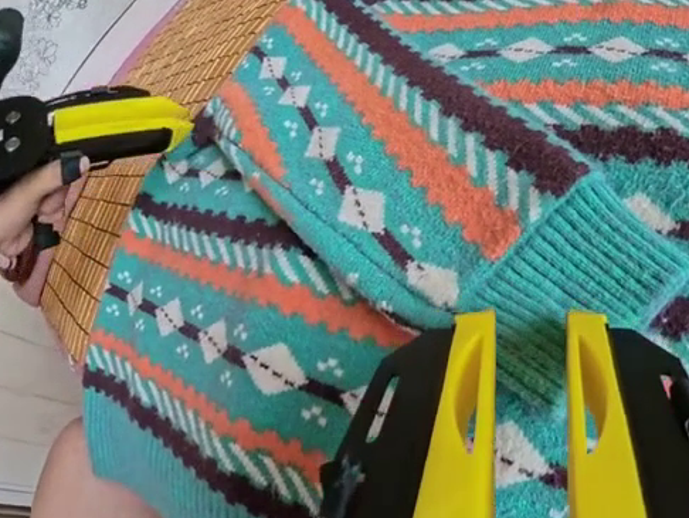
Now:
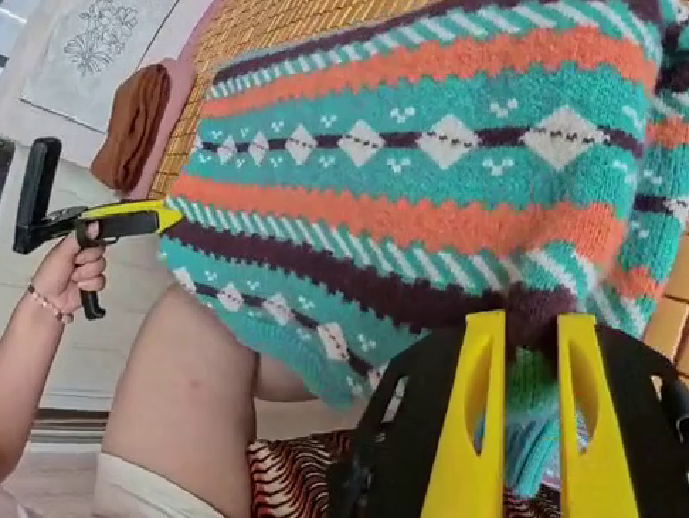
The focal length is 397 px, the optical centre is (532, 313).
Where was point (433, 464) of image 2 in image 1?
on the gripper
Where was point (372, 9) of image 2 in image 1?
hidden
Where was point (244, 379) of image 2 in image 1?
out of view
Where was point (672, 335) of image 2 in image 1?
out of view
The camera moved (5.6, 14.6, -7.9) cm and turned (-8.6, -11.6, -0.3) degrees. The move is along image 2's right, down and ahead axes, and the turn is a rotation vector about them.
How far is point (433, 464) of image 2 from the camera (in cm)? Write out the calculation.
Match in image 1: it moves with the camera, so can't triangulate
Estimated depth ≈ 7.3 cm
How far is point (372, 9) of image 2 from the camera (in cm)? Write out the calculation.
Match in image 1: hidden, so can't triangulate
Estimated depth ≈ 41.2 cm
